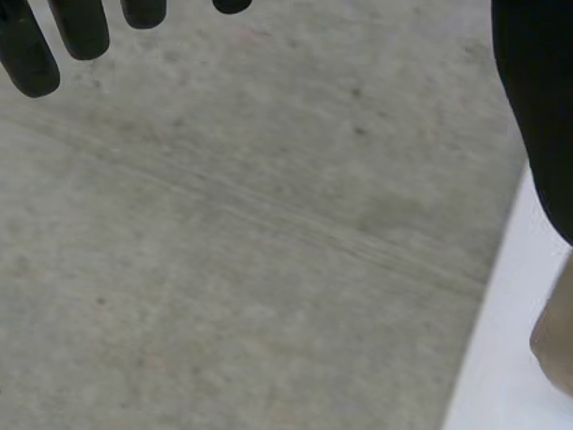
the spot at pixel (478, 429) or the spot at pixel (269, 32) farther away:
the spot at pixel (269, 32)
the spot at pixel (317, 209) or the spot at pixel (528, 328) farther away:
the spot at pixel (317, 209)
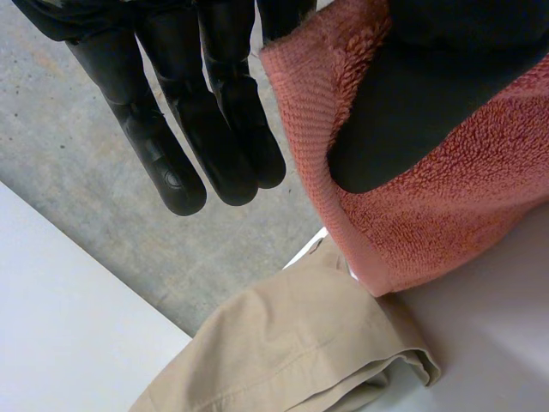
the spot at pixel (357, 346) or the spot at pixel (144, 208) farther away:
the spot at pixel (144, 208)
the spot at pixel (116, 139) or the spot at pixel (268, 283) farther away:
the spot at pixel (116, 139)
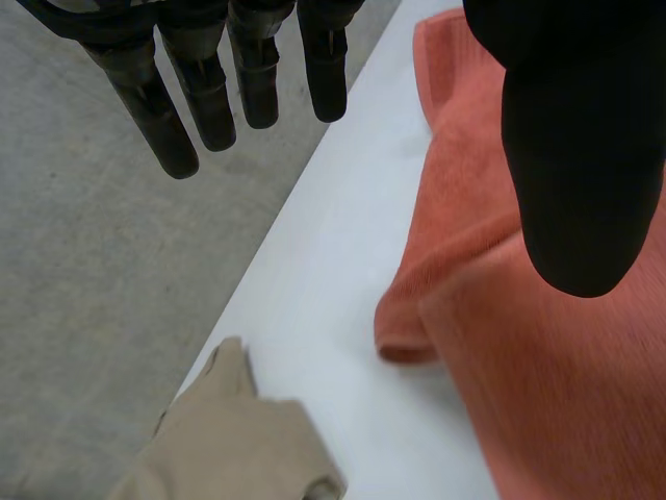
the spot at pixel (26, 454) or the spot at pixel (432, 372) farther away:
the spot at pixel (26, 454)
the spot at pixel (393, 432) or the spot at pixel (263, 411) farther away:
the spot at pixel (263, 411)
